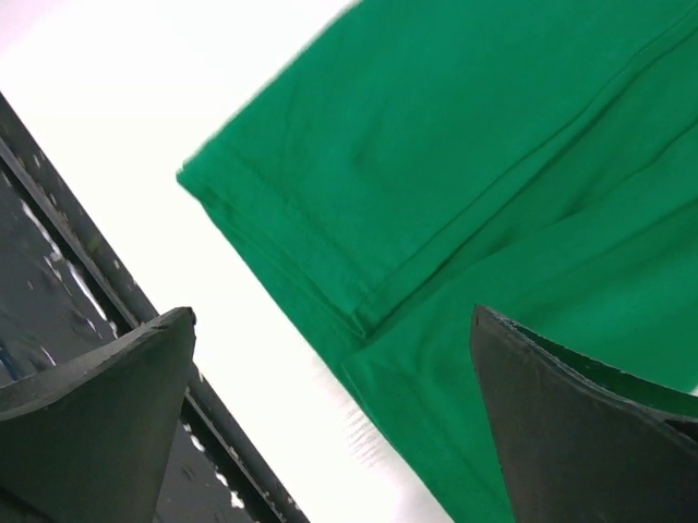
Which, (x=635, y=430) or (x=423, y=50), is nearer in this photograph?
(x=635, y=430)

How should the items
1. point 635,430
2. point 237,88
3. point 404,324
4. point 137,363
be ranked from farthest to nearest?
point 237,88, point 404,324, point 137,363, point 635,430

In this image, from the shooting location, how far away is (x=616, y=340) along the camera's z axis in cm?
20.2

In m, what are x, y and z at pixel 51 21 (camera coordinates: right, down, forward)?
(-0.166, -0.134, 0.256)

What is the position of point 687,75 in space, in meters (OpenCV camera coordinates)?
(0.144, -0.079, 0.204)

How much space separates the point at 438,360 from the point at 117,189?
18.4cm

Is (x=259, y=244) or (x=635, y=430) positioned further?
(x=259, y=244)

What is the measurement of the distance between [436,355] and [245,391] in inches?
3.67

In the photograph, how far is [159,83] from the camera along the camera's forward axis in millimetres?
244

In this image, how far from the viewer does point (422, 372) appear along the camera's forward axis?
208 mm

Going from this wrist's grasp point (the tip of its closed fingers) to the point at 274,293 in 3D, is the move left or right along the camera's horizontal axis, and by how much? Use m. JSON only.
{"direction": "left", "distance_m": 0.030}

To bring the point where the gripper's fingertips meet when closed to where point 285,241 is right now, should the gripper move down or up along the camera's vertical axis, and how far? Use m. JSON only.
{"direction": "up", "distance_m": 0.027}

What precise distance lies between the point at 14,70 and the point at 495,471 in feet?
1.065

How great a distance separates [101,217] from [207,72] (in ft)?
0.309

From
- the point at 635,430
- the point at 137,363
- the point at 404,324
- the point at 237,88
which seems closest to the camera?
the point at 635,430

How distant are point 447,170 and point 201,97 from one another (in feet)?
0.429

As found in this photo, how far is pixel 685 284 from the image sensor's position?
19.8 centimetres

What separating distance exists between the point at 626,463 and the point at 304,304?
163 mm

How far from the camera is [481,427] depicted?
0.205 metres

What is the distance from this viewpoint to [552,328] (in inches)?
8.04

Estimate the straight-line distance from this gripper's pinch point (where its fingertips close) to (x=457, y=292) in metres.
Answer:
0.079

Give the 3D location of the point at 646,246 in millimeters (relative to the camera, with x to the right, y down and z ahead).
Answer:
(125, -6, 201)

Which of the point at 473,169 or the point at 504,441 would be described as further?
the point at 473,169

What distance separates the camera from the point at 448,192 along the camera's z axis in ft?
0.707

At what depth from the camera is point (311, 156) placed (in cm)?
22.5

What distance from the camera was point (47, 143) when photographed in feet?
0.825

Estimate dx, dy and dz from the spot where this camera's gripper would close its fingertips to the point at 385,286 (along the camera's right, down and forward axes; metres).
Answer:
(0.022, -0.007, 0.067)
